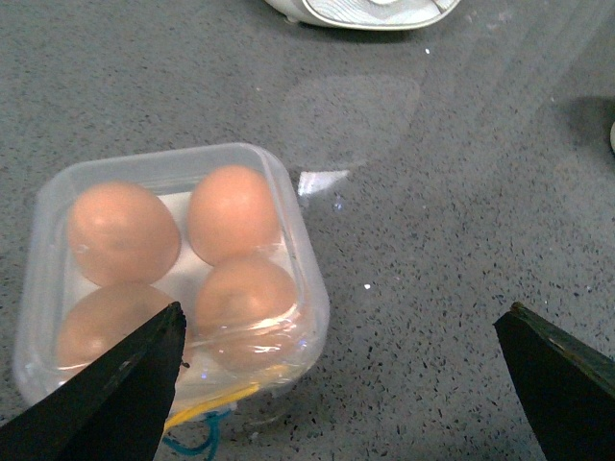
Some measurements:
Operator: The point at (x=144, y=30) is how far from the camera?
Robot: Approximately 325 millimeters.
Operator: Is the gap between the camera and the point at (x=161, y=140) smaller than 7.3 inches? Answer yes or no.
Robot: No.
